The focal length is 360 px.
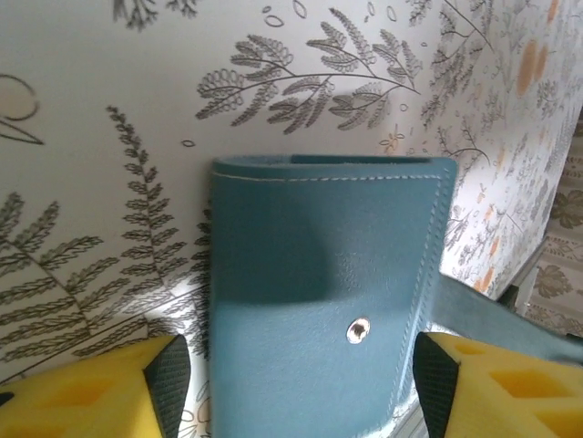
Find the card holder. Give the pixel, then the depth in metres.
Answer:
[328, 283], 0.098 metres

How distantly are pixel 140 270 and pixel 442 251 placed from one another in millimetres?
93

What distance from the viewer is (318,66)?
0.352ft

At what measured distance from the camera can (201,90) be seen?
0.270 ft

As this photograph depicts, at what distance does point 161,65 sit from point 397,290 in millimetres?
90

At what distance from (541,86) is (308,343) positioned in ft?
1.100

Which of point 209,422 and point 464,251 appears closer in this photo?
point 209,422

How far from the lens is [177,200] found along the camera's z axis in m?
0.085

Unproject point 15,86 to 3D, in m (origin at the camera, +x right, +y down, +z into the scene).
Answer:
(-0.046, -0.022, 0.058)

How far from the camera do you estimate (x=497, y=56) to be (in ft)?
0.703

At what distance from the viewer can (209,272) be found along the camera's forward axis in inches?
3.88

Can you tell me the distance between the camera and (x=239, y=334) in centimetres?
9.5

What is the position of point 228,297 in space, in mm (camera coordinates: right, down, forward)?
(-17, 20, 92)

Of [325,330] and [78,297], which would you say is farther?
[325,330]

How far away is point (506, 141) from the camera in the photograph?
277 mm

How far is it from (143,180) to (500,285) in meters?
0.459

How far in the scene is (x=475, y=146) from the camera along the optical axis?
22.7 cm

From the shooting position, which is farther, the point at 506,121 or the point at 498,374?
the point at 506,121
